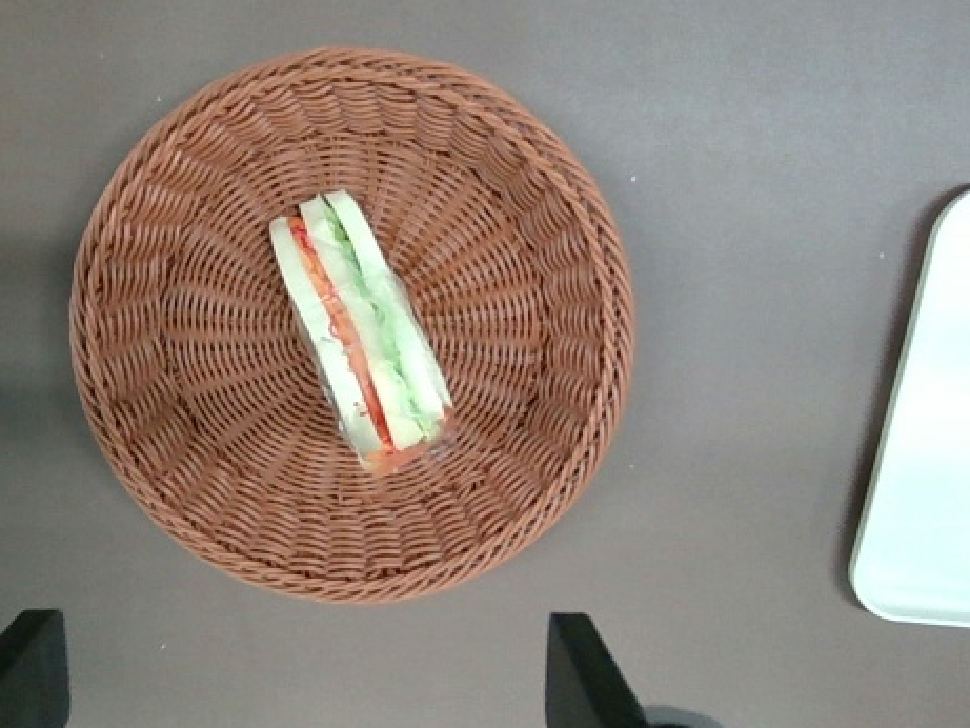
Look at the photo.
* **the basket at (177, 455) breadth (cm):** 29.3
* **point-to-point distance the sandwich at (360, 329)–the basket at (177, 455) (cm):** 15.4
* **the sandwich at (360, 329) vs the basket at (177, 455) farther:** basket
